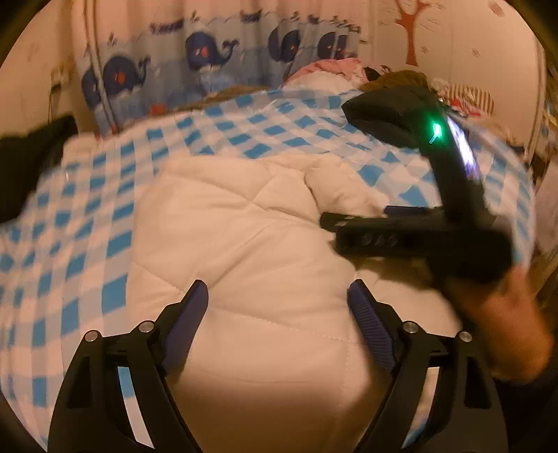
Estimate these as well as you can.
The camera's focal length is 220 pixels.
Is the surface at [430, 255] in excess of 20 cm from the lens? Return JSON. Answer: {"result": false}
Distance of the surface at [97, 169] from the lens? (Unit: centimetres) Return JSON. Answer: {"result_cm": 49.8}
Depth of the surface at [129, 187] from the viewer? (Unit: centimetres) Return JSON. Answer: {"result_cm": 45.3}
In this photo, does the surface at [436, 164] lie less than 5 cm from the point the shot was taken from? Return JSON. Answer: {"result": false}
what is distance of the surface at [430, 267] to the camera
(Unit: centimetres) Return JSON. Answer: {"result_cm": 11.4}
